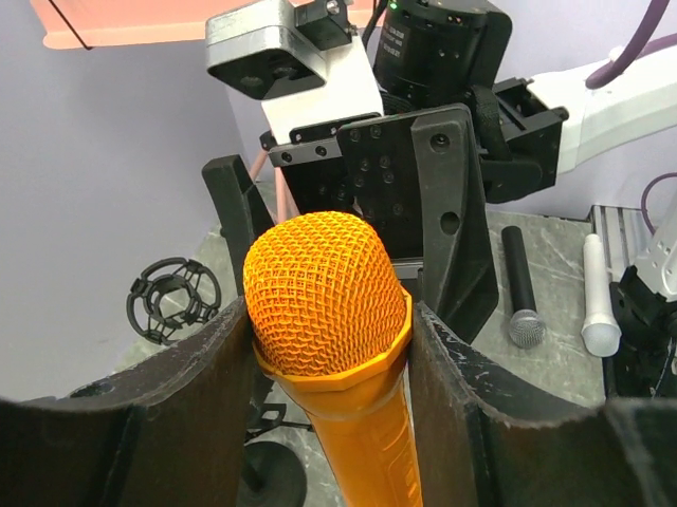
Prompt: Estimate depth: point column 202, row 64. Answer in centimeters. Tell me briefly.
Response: From where the picture was taken, point column 202, row 64 is about 83.0 cm away.

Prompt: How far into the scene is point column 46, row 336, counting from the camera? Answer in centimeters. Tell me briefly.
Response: The depth of point column 46, row 336 is 60.6 cm.

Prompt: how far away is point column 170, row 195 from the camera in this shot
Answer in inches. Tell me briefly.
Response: Point column 170, row 195 has a depth from the camera of 31.5 in.

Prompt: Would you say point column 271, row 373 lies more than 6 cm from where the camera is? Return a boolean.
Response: true

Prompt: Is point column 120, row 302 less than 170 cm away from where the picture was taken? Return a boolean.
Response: true

